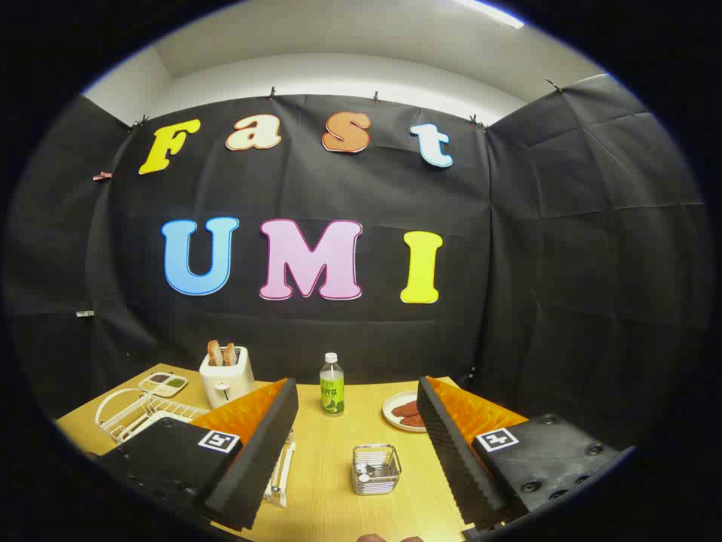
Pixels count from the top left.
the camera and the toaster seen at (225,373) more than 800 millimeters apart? No.
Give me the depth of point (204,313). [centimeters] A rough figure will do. About 70 centimeters.
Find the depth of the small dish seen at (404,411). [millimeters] About 542 millimeters.
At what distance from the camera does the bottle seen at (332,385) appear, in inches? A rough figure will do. About 20 inches.
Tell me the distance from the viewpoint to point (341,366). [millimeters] About 804 millimeters.
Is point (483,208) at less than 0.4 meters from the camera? No.
